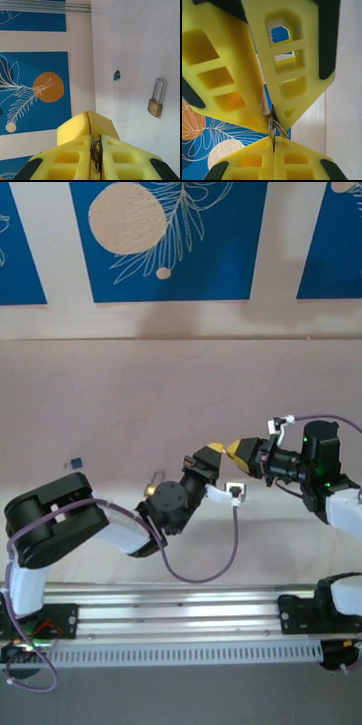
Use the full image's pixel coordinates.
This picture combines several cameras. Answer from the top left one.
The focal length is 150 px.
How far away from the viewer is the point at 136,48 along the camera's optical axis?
350 mm

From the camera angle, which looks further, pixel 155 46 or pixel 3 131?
pixel 3 131

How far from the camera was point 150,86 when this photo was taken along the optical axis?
0.303m

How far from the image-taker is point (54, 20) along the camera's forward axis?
79.1 cm

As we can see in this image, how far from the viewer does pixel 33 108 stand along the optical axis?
2.534 ft

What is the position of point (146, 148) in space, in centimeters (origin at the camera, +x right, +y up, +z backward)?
(12.9, -13.3, -32.8)

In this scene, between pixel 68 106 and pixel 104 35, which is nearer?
pixel 104 35

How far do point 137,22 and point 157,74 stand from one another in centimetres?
14.3

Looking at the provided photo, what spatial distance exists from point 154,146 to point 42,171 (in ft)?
0.980

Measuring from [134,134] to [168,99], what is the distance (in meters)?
0.165

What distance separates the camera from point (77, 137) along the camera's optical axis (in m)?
0.101

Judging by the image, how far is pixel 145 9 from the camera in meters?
0.304

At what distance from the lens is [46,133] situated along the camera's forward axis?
78.4 cm

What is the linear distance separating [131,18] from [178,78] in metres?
0.210

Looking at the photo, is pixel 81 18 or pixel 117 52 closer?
pixel 117 52

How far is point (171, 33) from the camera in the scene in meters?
0.238

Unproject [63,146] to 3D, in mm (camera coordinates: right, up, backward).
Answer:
(-13, -29, -75)
